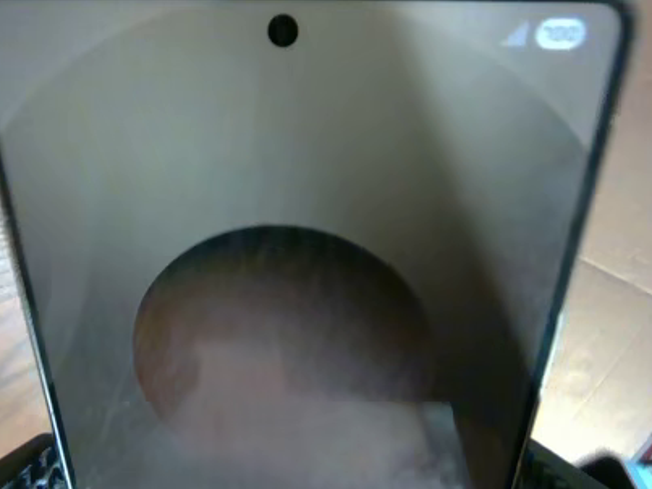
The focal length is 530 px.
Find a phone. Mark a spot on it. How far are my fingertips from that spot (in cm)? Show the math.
Where the fingertips would meet: at (283, 465), depth ≈ 9.5 cm
Phone: at (296, 159), depth ≈ 6.6 cm
Ahead = object depth - fingertip depth = 6.6 - 9.5 = -2.9 cm
Right of the fingertips ≈ 0.2 cm
Down from the fingertips ≈ -4.9 cm
Straight-line distance = sqrt(ahead^2 + right^2 + down^2) = sqrt((-2.9)^2 + 0.2^2 + (-4.9)^2) = 5.7 cm
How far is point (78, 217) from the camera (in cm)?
7.1
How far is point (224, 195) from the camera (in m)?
0.069
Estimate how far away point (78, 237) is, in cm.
7.2
